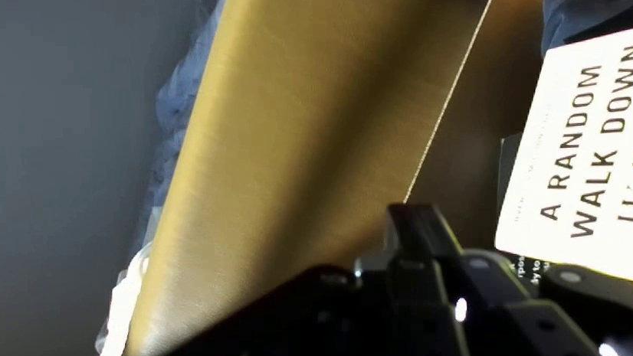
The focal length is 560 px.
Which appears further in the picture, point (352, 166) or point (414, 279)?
point (352, 166)

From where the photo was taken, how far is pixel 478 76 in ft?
1.443

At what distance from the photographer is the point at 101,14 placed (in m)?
1.990

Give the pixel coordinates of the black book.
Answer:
[526,268]

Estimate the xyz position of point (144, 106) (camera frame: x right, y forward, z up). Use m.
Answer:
(-0.634, 2.075, 0.265)

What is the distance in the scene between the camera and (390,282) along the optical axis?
0.122 m

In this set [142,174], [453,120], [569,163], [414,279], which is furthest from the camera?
[142,174]

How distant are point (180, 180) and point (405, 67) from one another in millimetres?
223

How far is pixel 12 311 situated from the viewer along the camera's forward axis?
2005 mm

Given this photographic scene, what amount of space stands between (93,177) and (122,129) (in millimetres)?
204

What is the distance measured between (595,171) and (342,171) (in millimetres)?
206

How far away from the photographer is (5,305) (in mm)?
1996

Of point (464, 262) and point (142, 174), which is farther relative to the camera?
point (142, 174)

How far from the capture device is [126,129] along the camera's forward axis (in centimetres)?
206.5

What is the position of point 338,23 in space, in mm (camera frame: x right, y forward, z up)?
(19, 483, 132)

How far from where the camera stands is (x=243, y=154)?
489mm

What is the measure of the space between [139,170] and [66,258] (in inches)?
16.29

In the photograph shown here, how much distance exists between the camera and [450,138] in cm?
43.7
